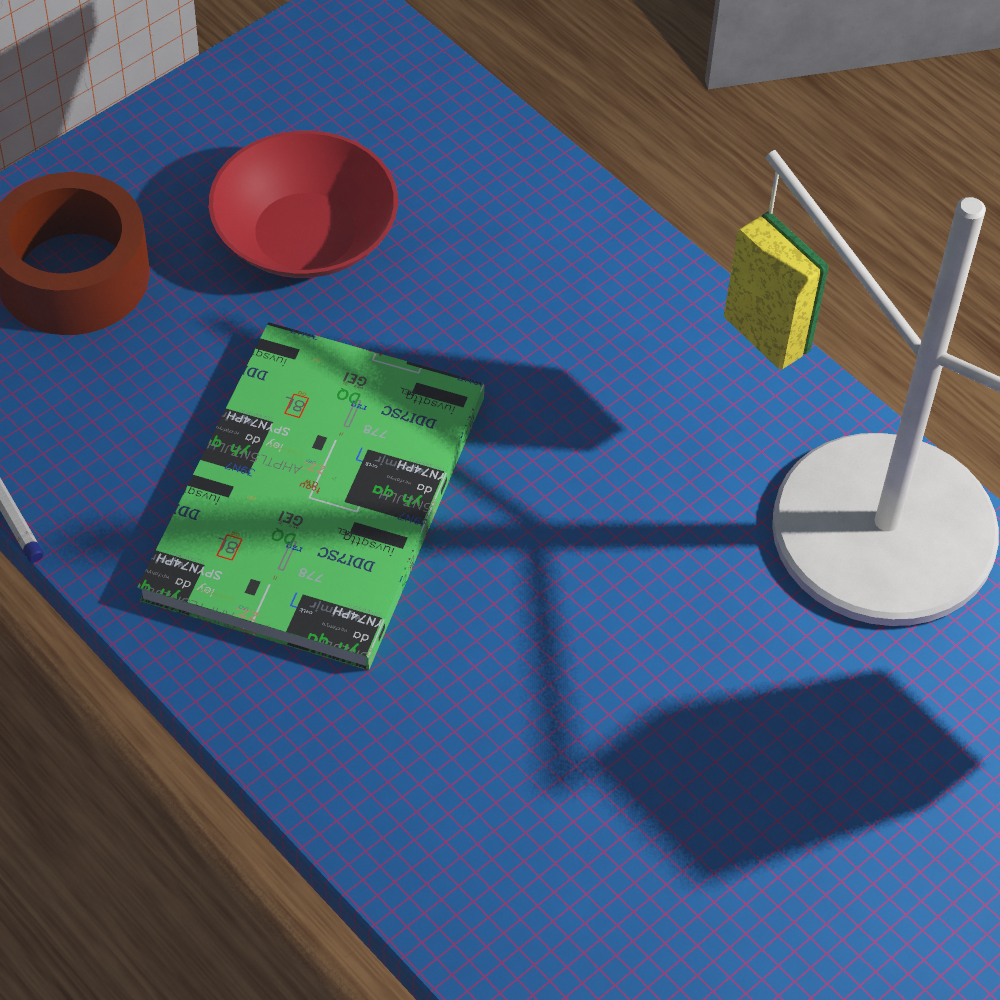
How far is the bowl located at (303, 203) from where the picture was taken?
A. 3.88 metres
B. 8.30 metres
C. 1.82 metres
C.

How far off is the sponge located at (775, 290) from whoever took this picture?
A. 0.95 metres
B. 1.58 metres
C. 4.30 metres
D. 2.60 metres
B.

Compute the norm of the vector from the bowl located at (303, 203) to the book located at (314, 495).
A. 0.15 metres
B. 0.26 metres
B.

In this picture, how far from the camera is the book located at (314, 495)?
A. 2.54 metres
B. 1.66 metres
B.

